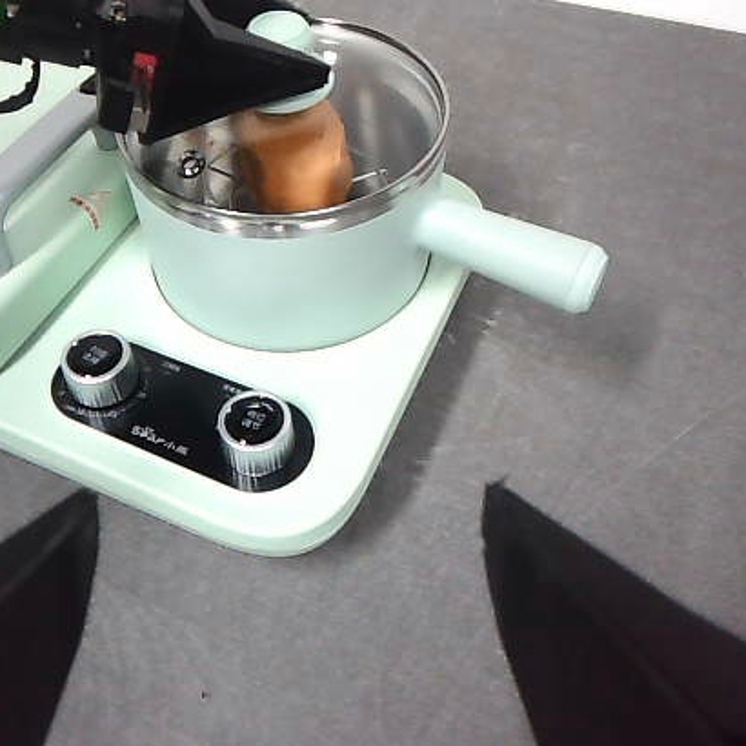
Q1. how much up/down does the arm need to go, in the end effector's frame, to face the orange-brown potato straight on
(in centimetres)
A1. up 0.4 cm

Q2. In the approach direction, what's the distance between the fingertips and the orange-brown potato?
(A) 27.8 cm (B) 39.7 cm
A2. (A) 27.8 cm

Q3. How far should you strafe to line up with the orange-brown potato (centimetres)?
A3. right 0.6 cm

